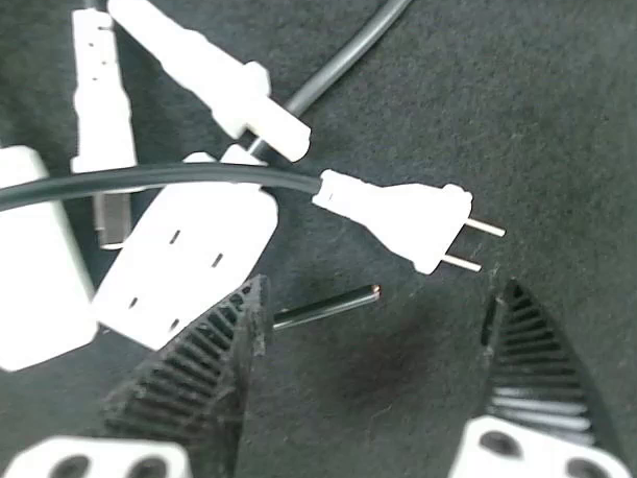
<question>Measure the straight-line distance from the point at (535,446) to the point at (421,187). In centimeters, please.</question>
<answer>7.8</answer>
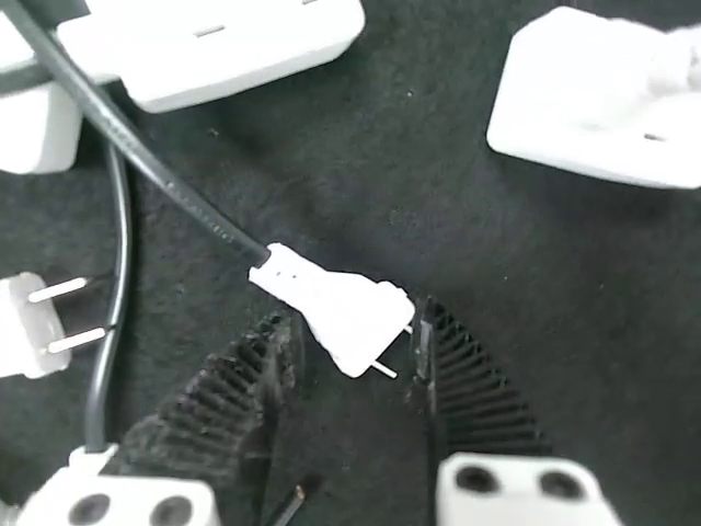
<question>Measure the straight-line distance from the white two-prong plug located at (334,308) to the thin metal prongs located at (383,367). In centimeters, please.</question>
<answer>3.0</answer>
